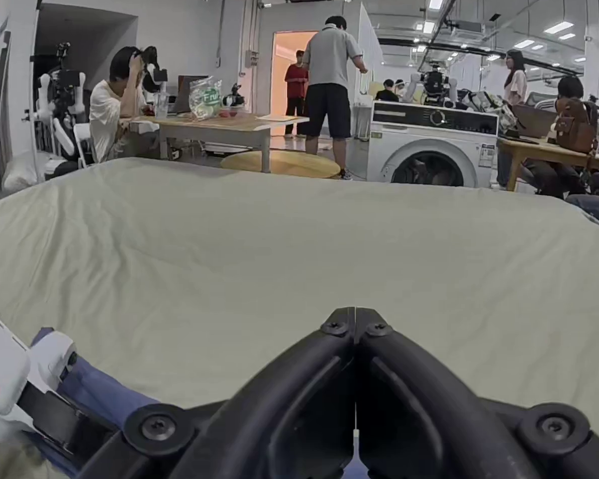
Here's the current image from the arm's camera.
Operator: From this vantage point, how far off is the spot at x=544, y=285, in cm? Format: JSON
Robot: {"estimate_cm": 36.5}
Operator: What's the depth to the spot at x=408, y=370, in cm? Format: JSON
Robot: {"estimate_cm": 7.3}
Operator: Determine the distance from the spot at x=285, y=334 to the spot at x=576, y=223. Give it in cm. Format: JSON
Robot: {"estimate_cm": 85.5}
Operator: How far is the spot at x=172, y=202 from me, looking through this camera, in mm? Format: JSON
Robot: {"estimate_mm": 738}
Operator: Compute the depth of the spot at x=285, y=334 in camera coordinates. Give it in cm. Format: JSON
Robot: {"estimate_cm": 34.3}
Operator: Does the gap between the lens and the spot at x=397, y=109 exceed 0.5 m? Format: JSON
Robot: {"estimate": true}
